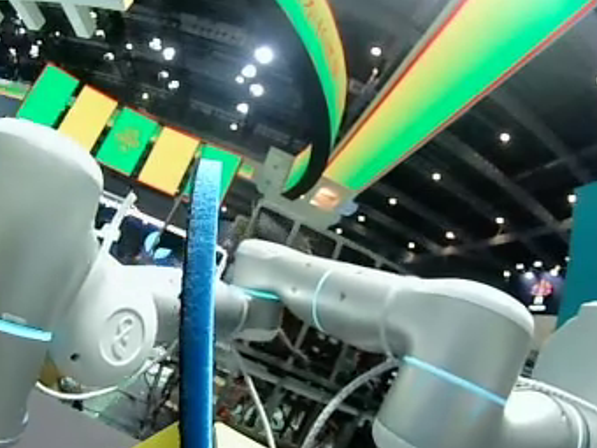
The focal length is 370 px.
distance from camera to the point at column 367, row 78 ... 562cm
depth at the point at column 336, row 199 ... 749cm
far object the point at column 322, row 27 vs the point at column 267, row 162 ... The point at column 267, row 162
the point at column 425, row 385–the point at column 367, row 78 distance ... 597cm
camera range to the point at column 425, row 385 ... 29cm
